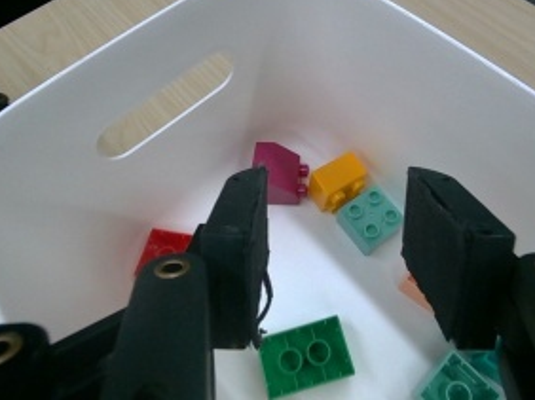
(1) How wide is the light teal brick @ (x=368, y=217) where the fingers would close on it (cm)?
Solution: 4
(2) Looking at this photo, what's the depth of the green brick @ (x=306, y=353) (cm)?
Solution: 23
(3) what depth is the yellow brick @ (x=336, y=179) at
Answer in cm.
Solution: 27
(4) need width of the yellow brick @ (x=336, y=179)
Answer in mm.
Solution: 27
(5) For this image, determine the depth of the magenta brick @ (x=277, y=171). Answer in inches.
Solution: 10
